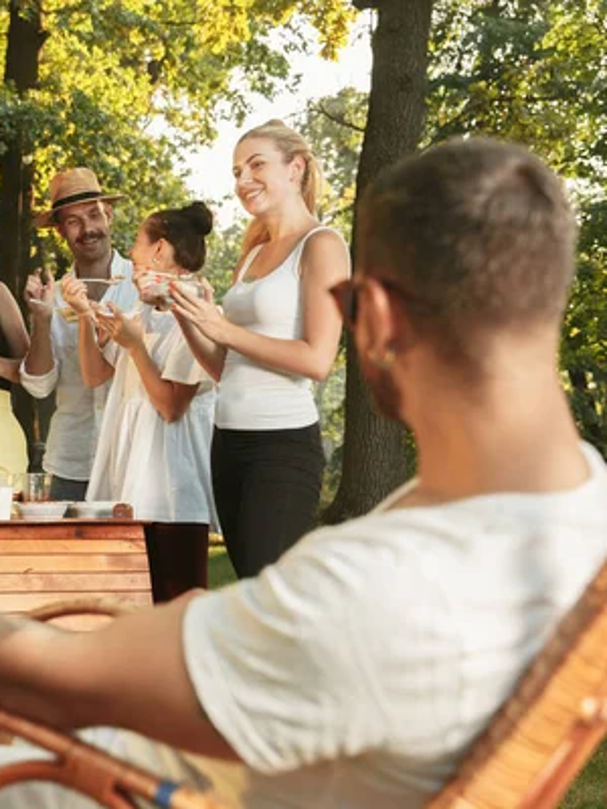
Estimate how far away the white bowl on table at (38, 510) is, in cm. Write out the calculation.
Edge pixels: (16, 510), (67, 510)
Actual size: about 16.2 cm
Size in the image = 67 - 16 = 51 px
Focal length: about 1510 px
Depth = focal length * actual size / size in the image = 1510 * 16.2 / 51 = 479.6 cm
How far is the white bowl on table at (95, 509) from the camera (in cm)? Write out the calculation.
Edge pixels: (68, 510), (114, 510)
Actual size: about 14.8 cm
Size in the image = 114 - 68 = 46 px
Depth = focal length * actual size / size in the image = 1510 * 14.8 / 46 = 485.8 cm
